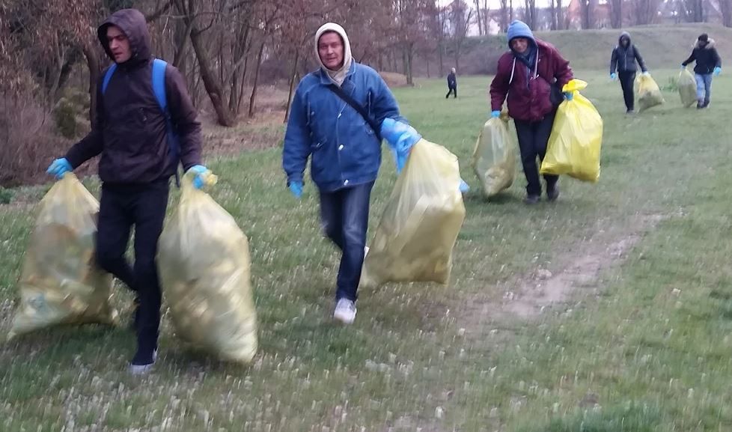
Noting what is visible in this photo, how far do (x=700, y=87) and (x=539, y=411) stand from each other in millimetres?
16680

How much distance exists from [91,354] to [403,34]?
155 ft

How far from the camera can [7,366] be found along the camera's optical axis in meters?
4.30

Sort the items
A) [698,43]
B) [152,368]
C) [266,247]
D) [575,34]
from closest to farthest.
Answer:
[152,368] → [266,247] → [698,43] → [575,34]

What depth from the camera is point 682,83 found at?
61.8ft

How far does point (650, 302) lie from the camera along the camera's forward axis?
5.39 metres

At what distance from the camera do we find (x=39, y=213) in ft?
15.4

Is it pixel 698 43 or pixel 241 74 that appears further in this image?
pixel 241 74

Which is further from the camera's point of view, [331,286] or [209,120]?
[209,120]

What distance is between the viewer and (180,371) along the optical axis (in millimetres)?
4273

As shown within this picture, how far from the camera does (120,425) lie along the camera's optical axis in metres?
3.61

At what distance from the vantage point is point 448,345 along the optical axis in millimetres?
4777

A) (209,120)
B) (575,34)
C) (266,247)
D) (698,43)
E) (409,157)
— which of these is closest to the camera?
(409,157)

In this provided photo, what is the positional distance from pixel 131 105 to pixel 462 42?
68480 mm

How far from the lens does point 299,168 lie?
5.12 metres

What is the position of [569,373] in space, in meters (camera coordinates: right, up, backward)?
(1.04, -0.81, -4.23)

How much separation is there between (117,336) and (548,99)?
16.4 ft

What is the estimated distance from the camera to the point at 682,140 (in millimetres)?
13227

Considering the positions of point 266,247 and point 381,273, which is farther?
point 266,247

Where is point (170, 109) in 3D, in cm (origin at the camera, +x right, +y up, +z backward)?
(-101, 55, -426)

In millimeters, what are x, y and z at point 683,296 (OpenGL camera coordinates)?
(2090, -532, -5453)

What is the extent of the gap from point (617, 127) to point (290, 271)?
429 inches

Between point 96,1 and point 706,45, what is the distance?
12.6m
